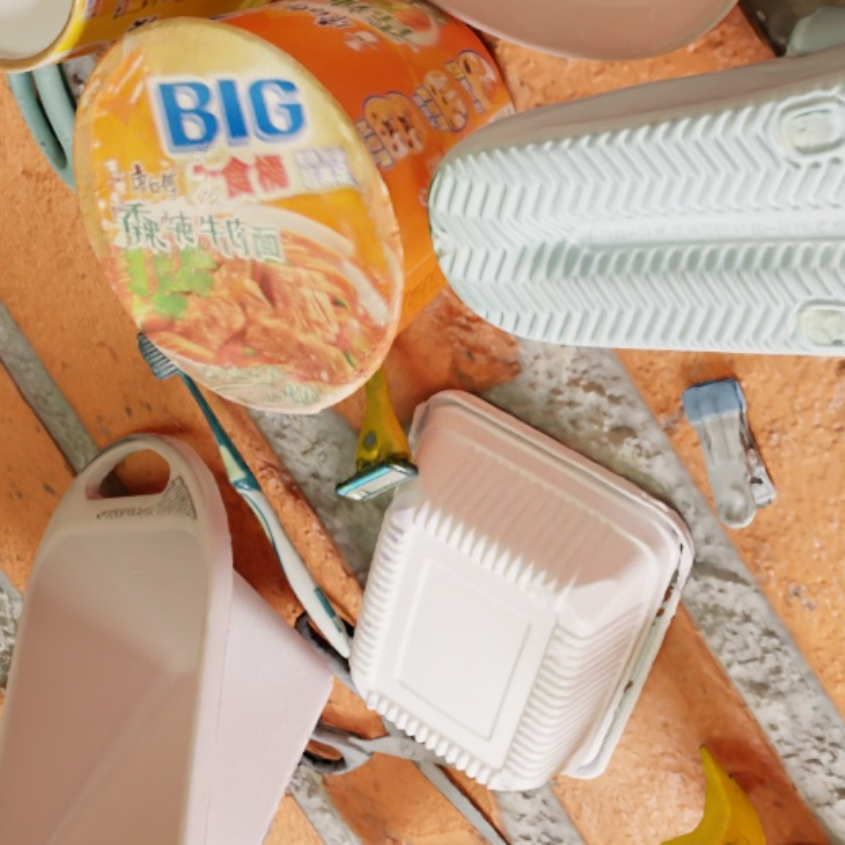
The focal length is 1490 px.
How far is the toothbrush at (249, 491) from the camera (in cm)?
72.7
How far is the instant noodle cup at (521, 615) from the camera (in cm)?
66.0
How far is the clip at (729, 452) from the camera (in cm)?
57.1
